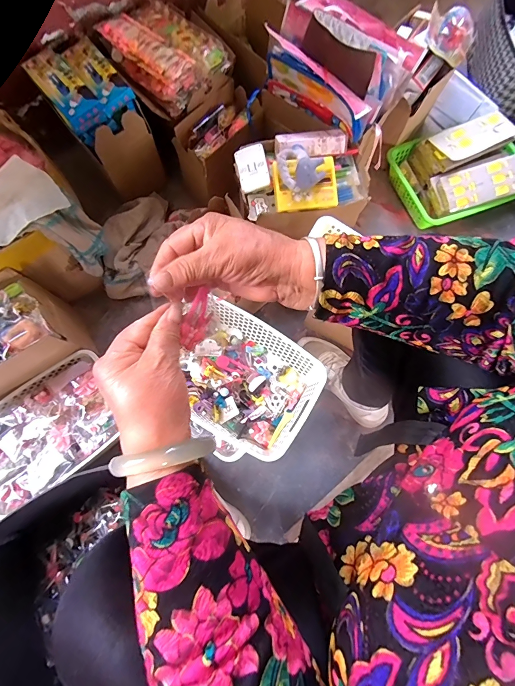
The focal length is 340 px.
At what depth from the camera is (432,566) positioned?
19.4 centimetres

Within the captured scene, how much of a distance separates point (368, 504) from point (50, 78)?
0.91 meters

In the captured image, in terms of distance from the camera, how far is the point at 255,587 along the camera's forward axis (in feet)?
0.77

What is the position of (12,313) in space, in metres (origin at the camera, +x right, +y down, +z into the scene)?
(-0.415, -0.050, 0.584)

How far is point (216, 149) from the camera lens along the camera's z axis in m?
0.76

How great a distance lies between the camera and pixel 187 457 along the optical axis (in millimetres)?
238

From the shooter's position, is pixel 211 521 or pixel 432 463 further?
pixel 432 463

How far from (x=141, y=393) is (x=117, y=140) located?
27.92 inches

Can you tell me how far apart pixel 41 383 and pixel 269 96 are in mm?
761

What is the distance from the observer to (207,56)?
28.79 inches

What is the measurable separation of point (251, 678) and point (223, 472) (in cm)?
52.6

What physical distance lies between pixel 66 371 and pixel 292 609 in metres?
0.59

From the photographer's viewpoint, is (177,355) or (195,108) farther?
(195,108)

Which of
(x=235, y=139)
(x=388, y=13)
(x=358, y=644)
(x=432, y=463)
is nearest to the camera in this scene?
(x=358, y=644)

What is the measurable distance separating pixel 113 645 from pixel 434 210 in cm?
100.8

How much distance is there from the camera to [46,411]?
65.6 cm

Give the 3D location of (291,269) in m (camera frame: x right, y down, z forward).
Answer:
(0.027, -0.058, 0.273)

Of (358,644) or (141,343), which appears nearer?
(358,644)

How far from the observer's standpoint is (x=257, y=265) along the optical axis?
0.27 meters

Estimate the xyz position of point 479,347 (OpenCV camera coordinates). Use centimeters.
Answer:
(19.2, 0.3, 29.8)

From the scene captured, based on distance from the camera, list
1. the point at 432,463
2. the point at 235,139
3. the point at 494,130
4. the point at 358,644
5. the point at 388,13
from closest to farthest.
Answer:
the point at 358,644, the point at 432,463, the point at 235,139, the point at 494,130, the point at 388,13

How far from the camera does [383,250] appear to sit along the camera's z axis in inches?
10.95

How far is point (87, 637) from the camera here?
0.823 ft
